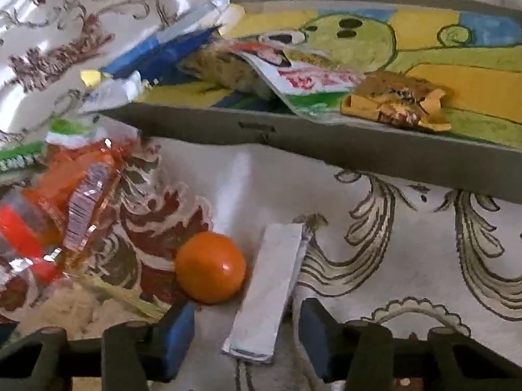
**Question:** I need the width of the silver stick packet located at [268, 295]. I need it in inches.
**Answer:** About 0.8 inches.

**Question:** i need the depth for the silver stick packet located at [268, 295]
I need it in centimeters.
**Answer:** About 17.6 centimeters.

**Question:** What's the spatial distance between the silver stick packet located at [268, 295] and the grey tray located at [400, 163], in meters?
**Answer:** About 0.094 meters.

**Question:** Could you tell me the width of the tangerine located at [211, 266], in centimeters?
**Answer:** About 3.5 centimeters.

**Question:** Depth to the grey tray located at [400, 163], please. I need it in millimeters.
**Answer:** About 189 millimeters.

